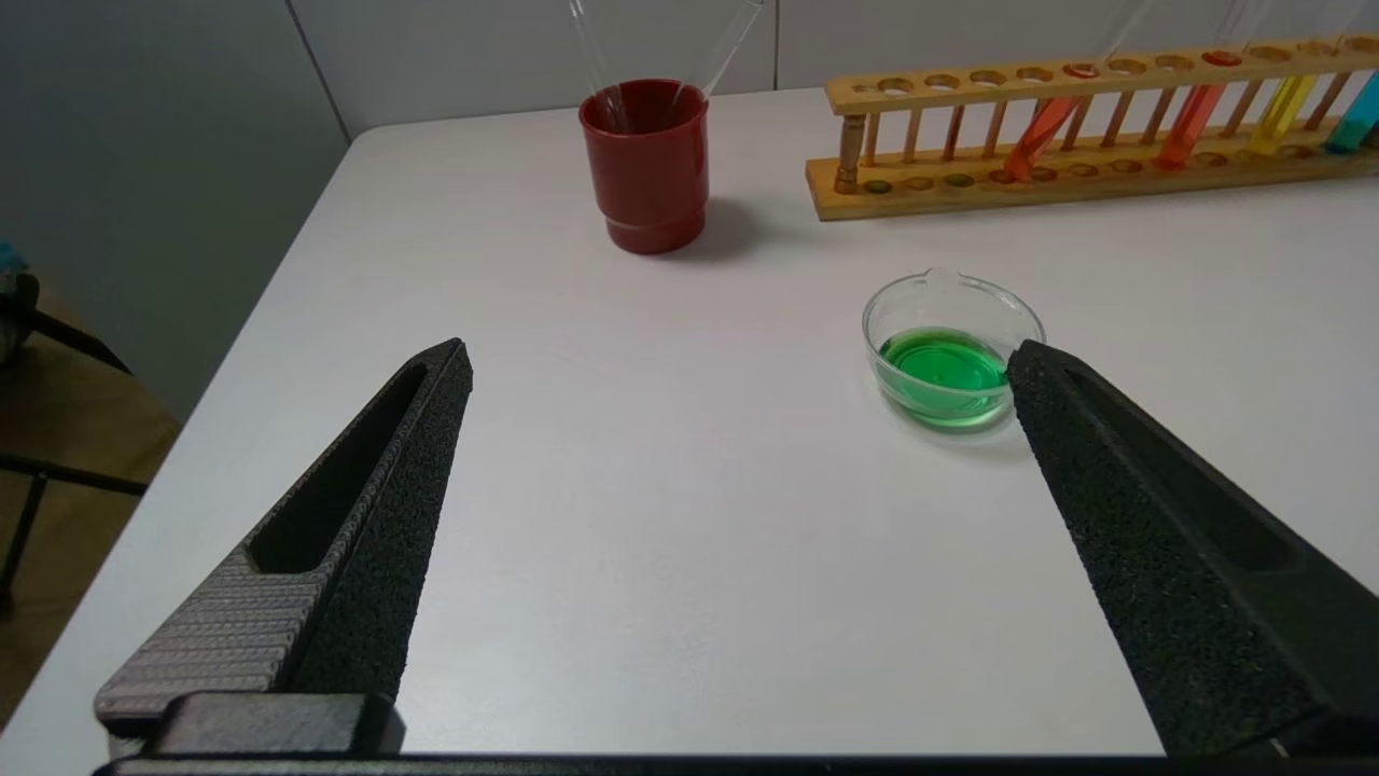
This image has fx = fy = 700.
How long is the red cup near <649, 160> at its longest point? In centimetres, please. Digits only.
11.7

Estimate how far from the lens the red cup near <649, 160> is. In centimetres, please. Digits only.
43.3

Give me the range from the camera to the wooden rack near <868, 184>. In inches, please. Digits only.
19.7

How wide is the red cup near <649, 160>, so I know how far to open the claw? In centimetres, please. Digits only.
7.6

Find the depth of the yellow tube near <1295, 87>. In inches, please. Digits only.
17.7

